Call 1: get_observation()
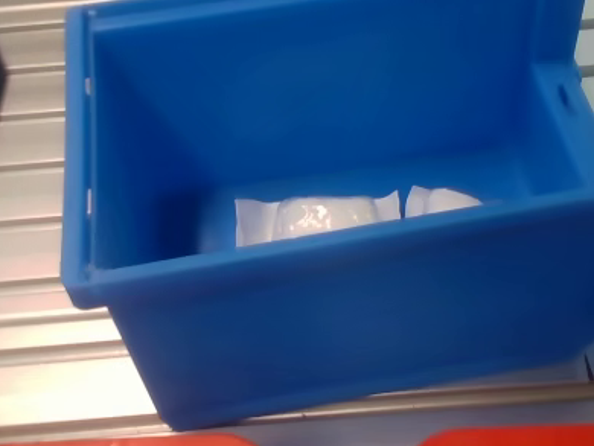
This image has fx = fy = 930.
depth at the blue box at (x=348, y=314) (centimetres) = 36
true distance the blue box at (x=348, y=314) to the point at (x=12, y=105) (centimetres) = 29
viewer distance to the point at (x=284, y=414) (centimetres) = 42
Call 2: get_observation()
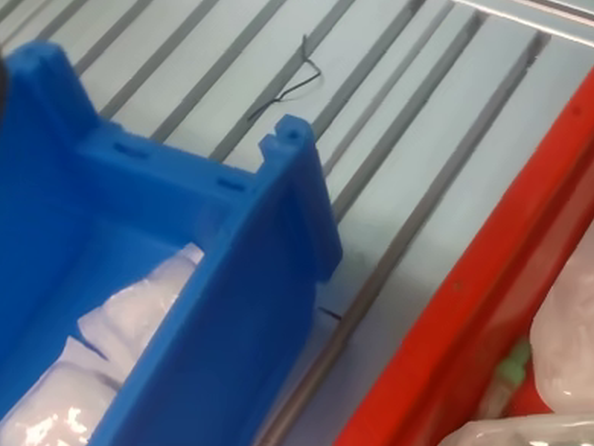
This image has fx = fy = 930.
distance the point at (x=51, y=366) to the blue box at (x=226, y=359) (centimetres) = 12
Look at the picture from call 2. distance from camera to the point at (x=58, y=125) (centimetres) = 44
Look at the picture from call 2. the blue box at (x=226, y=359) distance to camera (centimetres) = 37
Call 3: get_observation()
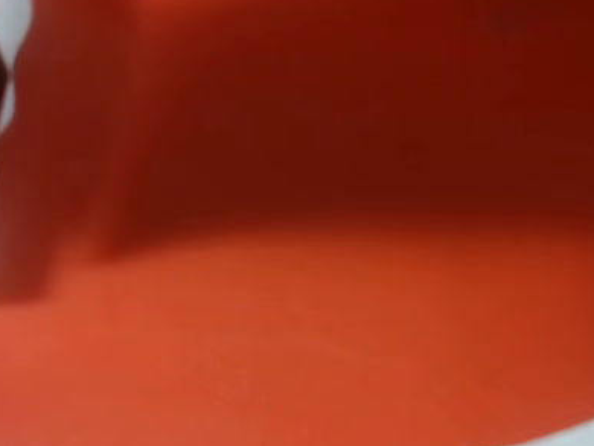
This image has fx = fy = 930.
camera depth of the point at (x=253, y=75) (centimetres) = 14
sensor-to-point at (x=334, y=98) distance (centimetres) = 13
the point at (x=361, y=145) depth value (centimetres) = 13
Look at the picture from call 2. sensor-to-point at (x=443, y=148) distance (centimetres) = 50
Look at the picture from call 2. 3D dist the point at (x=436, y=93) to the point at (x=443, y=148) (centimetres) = 4
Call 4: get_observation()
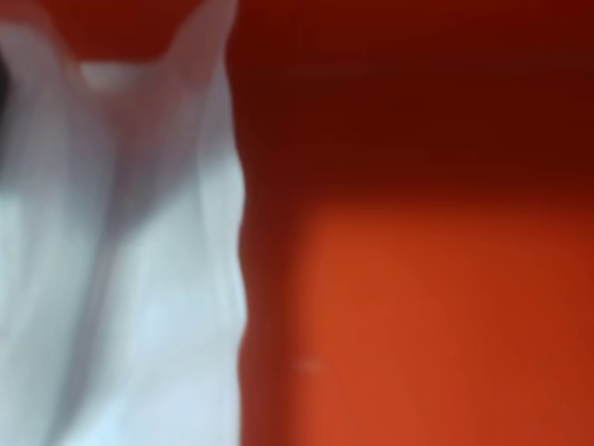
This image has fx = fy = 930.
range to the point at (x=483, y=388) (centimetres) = 10
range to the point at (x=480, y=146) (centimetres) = 12
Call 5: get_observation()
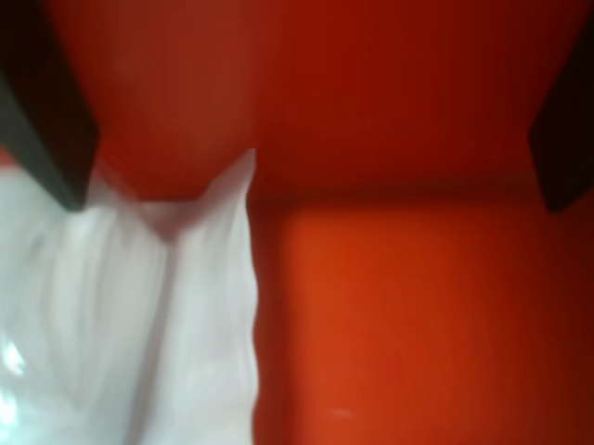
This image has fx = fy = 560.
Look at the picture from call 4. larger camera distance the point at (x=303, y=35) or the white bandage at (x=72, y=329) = point at (x=303, y=35)
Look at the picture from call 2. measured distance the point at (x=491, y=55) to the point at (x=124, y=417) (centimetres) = 32
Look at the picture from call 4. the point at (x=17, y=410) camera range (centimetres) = 10
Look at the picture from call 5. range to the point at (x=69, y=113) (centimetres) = 10
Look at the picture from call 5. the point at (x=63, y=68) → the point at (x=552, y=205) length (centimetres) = 9
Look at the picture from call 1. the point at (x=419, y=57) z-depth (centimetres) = 45
